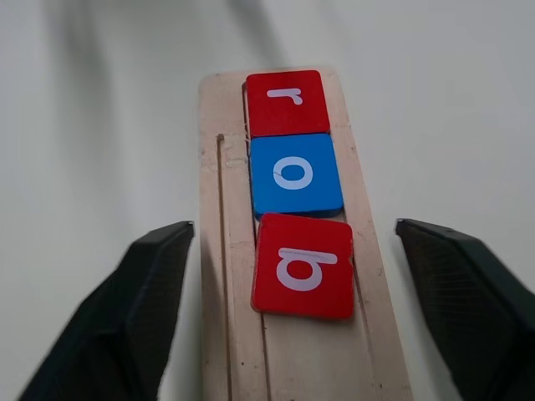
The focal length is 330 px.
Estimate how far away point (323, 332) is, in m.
0.10
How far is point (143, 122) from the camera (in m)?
0.14
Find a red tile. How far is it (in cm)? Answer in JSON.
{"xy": [303, 271], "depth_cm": 10.0}
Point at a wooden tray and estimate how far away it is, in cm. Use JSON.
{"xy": [262, 357], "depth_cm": 9.4}
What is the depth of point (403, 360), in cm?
9.4
